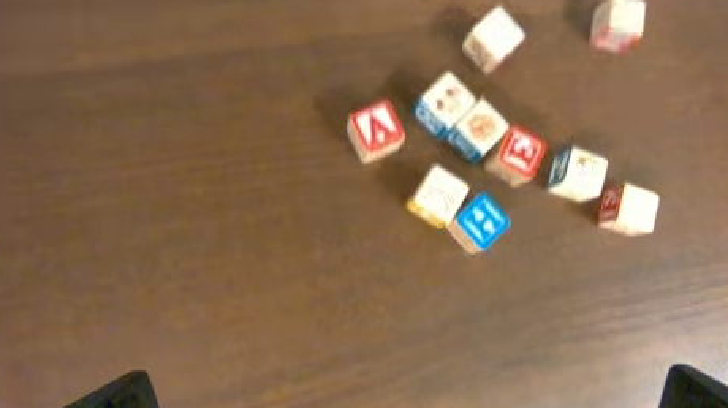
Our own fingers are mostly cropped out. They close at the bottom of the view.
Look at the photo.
Along the gripper's pointing direction, how far is the fingertip plane from the blue block near 483,220? Tell me briefly.
Approximately 0.254 meters.
How big is the sideways gap from the hand to the blue block near 483,220, and which way? Tell me briefly.
0.050 meters to the right, more or less.
